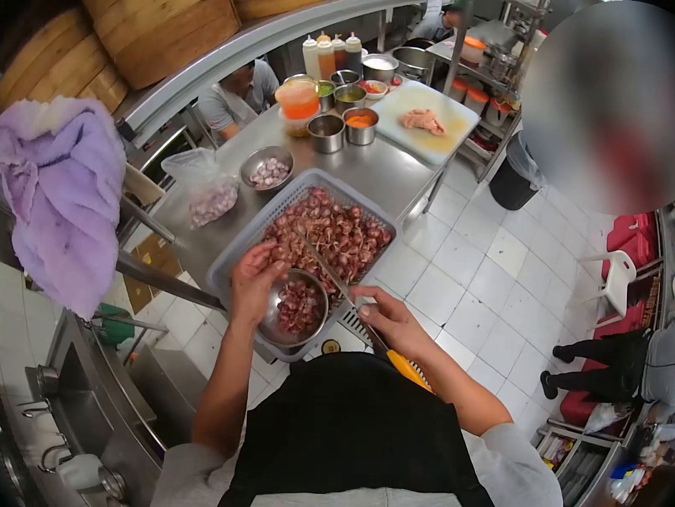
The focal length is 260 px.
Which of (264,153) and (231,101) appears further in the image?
(231,101)

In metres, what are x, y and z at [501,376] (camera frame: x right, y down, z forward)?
(1.003, 0.729, 1.203)

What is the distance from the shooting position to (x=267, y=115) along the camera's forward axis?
2.869 ft

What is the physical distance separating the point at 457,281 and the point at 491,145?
3.116ft

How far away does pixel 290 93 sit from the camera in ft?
2.299

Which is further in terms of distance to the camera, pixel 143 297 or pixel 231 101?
pixel 143 297

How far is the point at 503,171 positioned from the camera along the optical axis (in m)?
1.447

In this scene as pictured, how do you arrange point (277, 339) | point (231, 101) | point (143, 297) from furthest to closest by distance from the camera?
point (143, 297) > point (231, 101) > point (277, 339)

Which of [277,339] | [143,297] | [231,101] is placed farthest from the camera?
[143,297]

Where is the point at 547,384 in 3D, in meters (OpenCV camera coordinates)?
(1.320, 0.789, 1.052)

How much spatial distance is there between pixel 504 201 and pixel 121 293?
9.453 feet

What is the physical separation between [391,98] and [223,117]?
73.5 centimetres

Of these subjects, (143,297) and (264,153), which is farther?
(143,297)

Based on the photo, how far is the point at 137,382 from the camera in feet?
3.035

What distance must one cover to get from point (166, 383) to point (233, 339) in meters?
0.992

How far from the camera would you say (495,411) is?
317mm

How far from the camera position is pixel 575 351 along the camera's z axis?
1.100 meters

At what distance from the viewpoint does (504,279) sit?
4.588 ft

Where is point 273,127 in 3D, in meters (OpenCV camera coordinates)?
(-0.240, -0.482, 0.883)

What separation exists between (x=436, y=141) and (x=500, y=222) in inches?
43.31

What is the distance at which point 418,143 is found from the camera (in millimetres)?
805

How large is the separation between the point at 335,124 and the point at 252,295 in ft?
2.077

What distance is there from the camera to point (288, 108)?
71.8 cm
